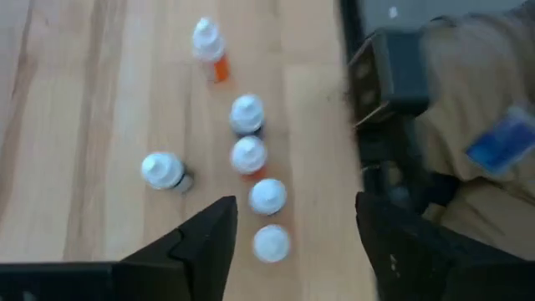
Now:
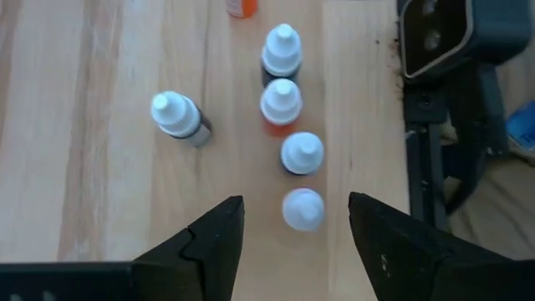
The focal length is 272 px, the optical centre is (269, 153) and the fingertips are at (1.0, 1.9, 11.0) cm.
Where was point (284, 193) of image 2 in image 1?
[255, 231]
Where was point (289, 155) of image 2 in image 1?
[256, 199]
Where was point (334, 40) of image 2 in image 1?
[294, 98]
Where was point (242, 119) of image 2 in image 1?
[220, 168]
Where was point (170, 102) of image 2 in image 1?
[157, 164]
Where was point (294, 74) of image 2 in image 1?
[259, 130]
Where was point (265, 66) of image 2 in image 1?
[233, 128]
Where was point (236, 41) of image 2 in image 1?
[212, 101]
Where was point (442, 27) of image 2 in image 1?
[373, 87]
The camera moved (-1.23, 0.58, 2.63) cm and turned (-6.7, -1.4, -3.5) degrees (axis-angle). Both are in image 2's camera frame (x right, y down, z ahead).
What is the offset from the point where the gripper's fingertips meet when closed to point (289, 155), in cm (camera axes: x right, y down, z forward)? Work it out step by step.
In image 1: (256, 199)
Lens distortion: small
With the camera's turn undone = (256, 199) rotated by (6.7, 1.4, 3.5) degrees = (261, 166)
Parallax in x = 261 - 289 = -28 px
Pixels from centre = 261 - 269 = -8 px
Depth = (focal length * move right - pixels from centre * move ahead) / parallax = (272 * (-1.23) - (-8) * 2.63) / (-28) = (-334.56 - (-21.04)) / (-28) = -313.52 / (-28) = 11.2 cm
Right of the camera = (x - centre x) * depth / focal length = (289 - 269) * 11.2 / 272 = 0.8 cm
Down from the camera = (y - centre y) * depth / focal length = (155 - 153) * 11.2 / 272 = 0.1 cm
From the fingertips = (right, down, depth) - fingertips = (0.8, 0.1, 11.2) - (1.0, 1.9, 11.0) = (-0.2, -1.8, 0.2) cm
Between the fingers? maybe
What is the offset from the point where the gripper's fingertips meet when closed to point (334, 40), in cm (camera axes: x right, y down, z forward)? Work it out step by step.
In image 1: (294, 98)
Lens distortion: small
With the camera's turn undone = (294, 98) rotated by (6.7, 1.4, 3.5) degrees = (306, 66)
Parallax in x = 306 - 334 = -28 px
Pixels from centre = 306 - 269 = 37 px
Depth = (focal length * move right - pixels from centre * move ahead) / parallax = (272 * (-1.23) - 37 * 2.63) / (-28) = (-334.56 - 97.31) / (-28) = -431.87 / (-28) = 15.4 cm
Right of the camera = (x - centre x) * depth / focal length = (334 - 269) * 15.4 / 272 = 3.7 cm
Down from the camera = (y - centre y) * depth / focal length = (40 - 153) * 15.4 / 272 = -6.4 cm
From the fingertips = (right, down, depth) - fingertips = (3.7, -6.4, 15.4) - (1.0, 1.9, 11.0) = (2.7, -8.3, 4.4) cm
Between the fingers? no
